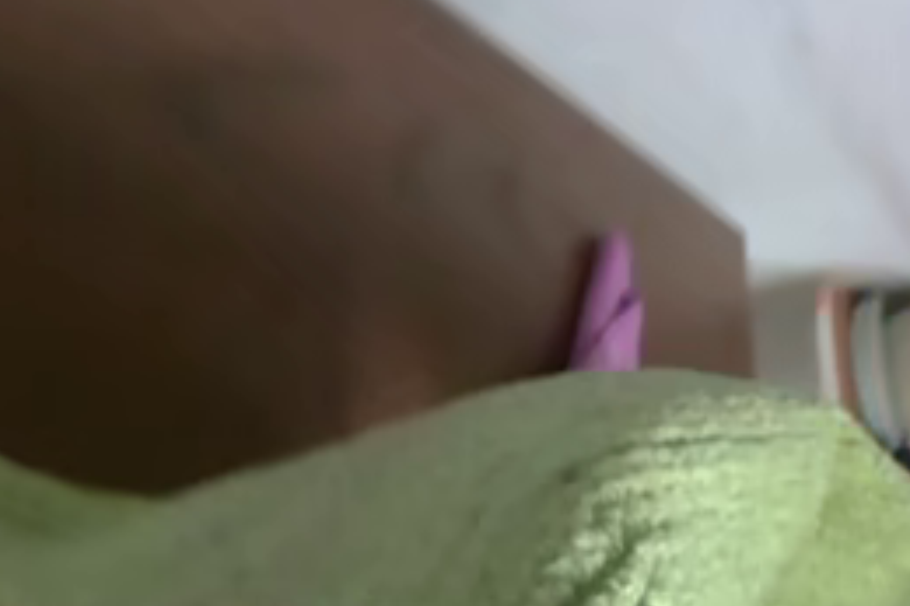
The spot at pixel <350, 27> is zero millimetres above the table.
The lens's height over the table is two hundred sixty-one millimetres.
